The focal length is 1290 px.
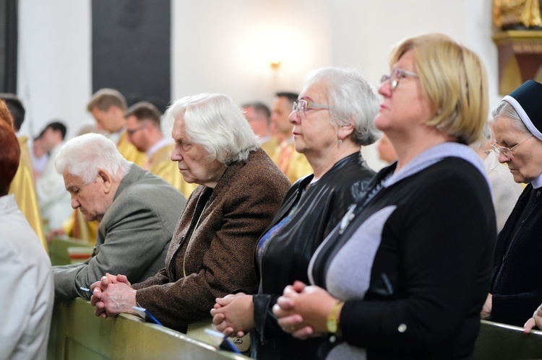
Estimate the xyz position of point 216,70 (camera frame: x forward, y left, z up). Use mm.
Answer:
(19166, 811, 1634)

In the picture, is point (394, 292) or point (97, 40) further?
point (97, 40)

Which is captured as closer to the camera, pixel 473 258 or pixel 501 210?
pixel 473 258

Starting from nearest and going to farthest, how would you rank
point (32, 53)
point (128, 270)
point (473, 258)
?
point (473, 258) → point (128, 270) → point (32, 53)

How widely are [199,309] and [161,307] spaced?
0.19 metres

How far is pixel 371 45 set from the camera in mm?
14078

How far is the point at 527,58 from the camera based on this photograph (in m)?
13.3

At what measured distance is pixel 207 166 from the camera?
17.9 feet

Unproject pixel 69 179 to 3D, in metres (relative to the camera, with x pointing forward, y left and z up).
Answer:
(6.37, 0.99, 0.00)

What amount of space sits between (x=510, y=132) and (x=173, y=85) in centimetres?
1382

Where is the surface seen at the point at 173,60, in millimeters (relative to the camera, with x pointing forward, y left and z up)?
(18870, 1423, 1746)

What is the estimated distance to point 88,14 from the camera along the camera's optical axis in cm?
1834

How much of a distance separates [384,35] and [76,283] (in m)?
8.51

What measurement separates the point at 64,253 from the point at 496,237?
749cm

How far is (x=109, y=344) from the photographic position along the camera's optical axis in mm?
5219

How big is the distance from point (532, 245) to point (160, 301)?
149cm

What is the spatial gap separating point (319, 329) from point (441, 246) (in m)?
0.46

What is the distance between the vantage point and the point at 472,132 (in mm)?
3404

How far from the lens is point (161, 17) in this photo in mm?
18680

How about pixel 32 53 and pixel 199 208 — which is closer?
pixel 199 208

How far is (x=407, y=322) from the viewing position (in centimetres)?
315

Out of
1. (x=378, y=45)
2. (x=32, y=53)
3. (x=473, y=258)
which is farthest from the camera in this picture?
(x=32, y=53)

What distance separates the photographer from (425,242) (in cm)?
315
